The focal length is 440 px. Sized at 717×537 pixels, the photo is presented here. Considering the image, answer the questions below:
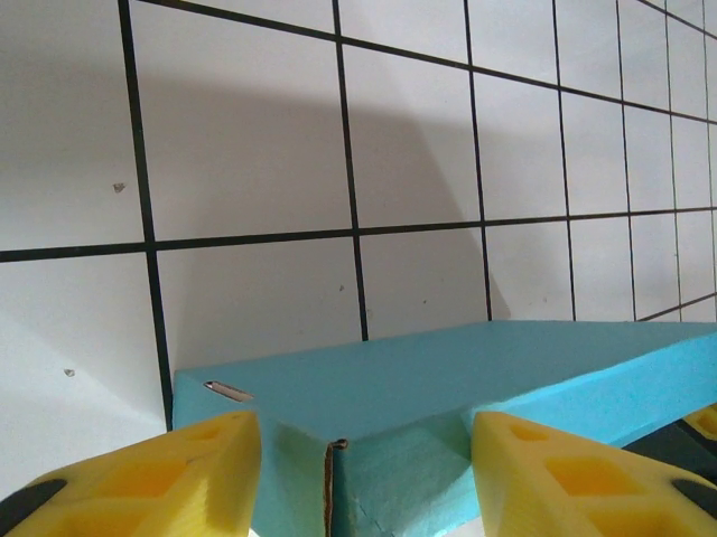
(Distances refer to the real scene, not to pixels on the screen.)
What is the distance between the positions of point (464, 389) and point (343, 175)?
14.3 centimetres

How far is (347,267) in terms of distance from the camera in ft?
0.75

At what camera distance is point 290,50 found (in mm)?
212

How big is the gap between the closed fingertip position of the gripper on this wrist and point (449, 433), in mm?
18

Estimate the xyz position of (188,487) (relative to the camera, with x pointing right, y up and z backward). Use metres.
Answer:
(-0.024, -0.031, -0.062)

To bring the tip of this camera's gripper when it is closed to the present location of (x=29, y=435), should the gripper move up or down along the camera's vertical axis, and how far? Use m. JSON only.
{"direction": "down", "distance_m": 0.024}

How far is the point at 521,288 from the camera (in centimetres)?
31.1

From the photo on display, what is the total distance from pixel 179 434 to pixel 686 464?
0.23m

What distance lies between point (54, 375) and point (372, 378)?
116 millimetres

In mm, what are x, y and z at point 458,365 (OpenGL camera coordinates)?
(35, -32, -151)

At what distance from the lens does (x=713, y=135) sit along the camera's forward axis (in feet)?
1.69

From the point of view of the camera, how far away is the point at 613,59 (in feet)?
1.26

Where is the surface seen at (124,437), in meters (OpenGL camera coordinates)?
(-0.091, -0.065, -0.172)

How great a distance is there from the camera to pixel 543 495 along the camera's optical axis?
60 millimetres

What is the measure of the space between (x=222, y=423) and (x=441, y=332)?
18.3cm

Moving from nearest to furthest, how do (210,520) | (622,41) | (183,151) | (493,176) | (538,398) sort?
(210,520) < (538,398) < (183,151) < (493,176) < (622,41)

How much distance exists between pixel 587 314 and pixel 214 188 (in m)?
0.31

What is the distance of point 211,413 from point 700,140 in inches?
23.25

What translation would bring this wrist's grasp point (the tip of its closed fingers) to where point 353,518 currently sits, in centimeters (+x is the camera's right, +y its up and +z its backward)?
(-0.2, -1.1, 1.4)

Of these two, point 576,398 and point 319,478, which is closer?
point 319,478

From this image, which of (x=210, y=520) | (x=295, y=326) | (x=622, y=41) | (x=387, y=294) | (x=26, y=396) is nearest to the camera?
(x=210, y=520)

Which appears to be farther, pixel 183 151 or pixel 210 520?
pixel 183 151

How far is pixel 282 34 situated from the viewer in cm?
21.0

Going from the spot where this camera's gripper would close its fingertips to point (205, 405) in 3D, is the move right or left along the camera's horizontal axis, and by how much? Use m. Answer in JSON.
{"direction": "left", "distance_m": 0.051}

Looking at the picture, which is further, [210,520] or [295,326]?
[295,326]

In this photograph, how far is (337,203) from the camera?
227 mm

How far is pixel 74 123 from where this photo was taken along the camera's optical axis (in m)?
0.16
